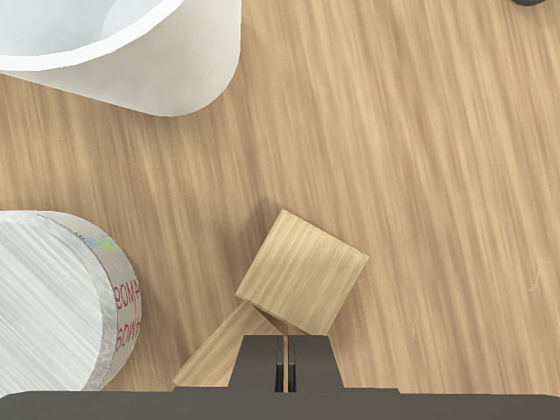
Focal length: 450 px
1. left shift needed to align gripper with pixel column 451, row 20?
no
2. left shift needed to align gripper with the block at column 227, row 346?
yes
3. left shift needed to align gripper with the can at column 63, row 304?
yes
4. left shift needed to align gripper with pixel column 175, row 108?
yes
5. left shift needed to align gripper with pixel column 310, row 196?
no
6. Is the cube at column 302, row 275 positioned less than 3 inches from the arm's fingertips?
yes
